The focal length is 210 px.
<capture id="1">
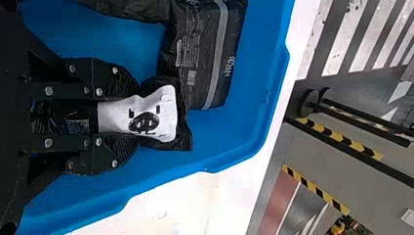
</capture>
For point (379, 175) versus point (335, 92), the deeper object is point (335, 92).
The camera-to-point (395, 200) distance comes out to 1.79 meters.
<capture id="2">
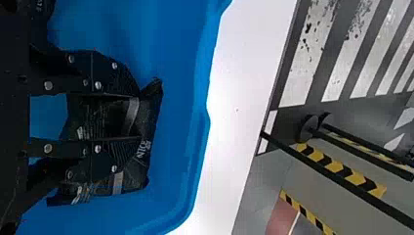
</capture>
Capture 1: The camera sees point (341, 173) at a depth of 2.10 meters.
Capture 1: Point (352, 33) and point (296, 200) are 2.62 meters apart.
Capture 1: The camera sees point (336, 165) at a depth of 2.13 meters.
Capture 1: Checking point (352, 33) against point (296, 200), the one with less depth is point (352, 33).
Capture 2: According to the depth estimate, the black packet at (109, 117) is 0.19 meters from the camera.
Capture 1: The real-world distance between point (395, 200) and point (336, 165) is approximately 0.49 meters.
